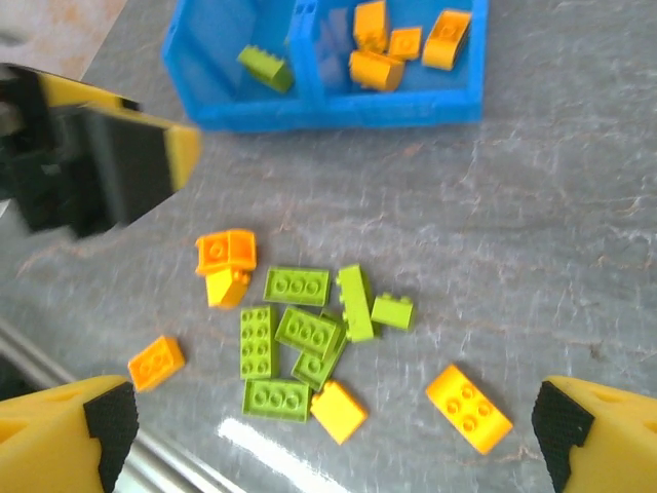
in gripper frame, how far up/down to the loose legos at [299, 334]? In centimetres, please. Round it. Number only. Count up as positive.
-16
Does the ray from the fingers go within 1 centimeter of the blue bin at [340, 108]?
No.
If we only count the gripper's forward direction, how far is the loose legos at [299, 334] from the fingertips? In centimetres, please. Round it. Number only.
22
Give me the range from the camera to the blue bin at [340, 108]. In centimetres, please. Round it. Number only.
38
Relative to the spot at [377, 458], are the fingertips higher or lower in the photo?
Higher.
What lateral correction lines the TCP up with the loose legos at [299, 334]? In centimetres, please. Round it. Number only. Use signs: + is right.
-3
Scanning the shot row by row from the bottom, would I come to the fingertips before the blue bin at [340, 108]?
Yes.
